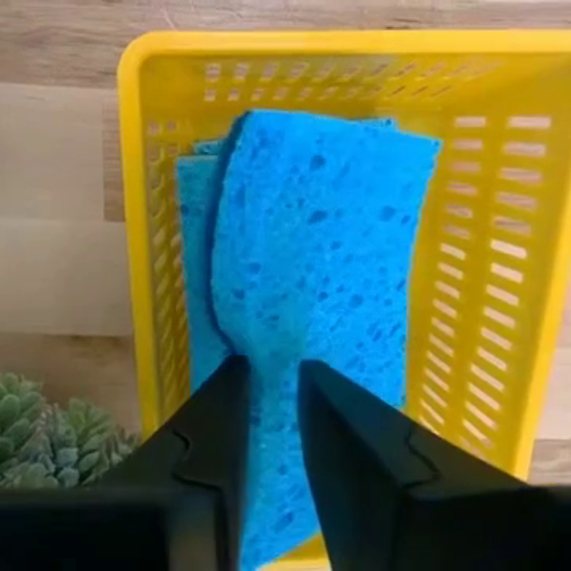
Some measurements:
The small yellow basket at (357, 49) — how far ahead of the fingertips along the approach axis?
2.7 cm
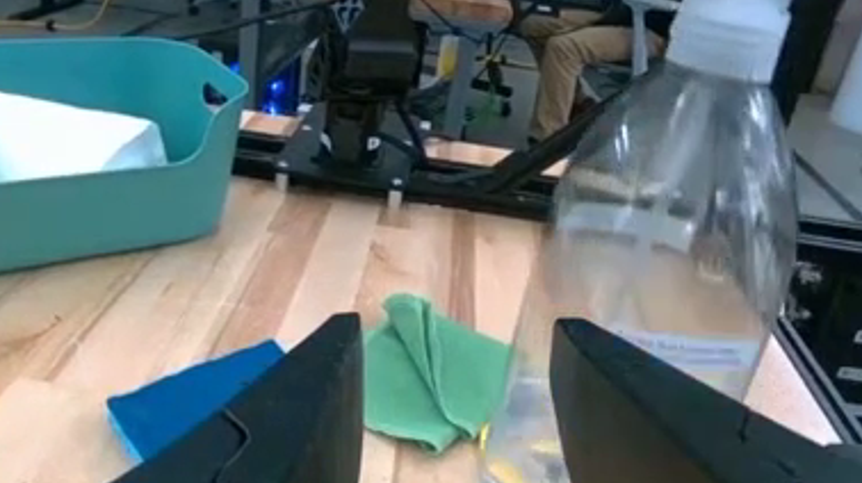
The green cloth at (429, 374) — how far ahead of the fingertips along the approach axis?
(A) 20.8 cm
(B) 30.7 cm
B
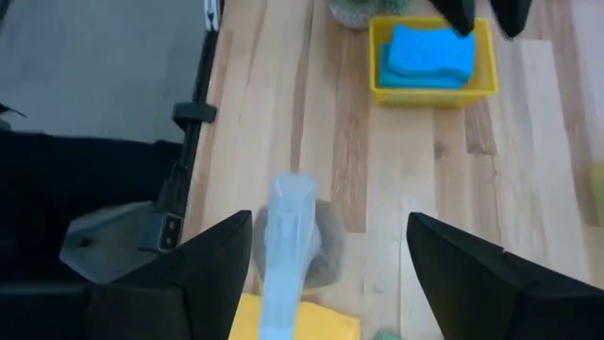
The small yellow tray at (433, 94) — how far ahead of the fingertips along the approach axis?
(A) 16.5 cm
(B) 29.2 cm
B
